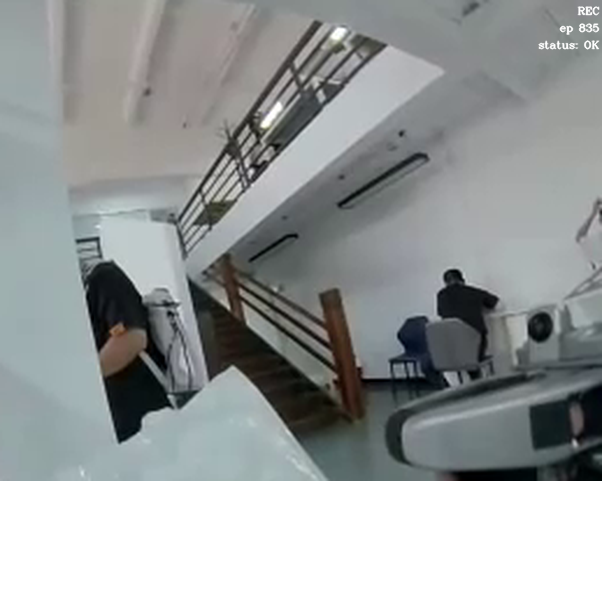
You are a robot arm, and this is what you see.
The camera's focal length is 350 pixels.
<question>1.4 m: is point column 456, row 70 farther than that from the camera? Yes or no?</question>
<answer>yes</answer>
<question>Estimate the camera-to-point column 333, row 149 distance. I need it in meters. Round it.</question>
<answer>The depth is 3.4 m.</answer>
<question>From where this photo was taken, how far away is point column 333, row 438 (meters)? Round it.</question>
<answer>I'd say 2.9 m.</answer>
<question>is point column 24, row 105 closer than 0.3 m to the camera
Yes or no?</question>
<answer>no</answer>
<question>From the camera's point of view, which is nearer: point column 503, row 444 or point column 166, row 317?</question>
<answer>Point column 503, row 444, I think.</answer>
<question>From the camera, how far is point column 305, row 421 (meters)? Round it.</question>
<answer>3.2 m.</answer>
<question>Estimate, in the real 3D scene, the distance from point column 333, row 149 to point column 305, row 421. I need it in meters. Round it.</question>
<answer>I'd say 2.6 m.</answer>
